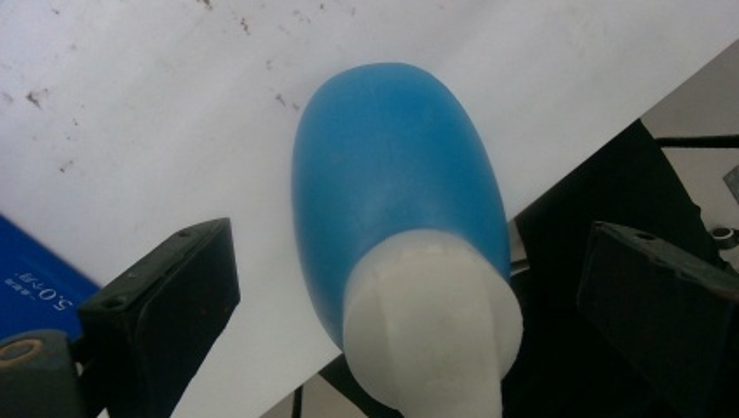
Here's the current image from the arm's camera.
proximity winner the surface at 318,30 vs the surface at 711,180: The surface at 318,30.
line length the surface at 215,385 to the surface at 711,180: 1436 mm.
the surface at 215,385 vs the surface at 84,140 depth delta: 65 mm.
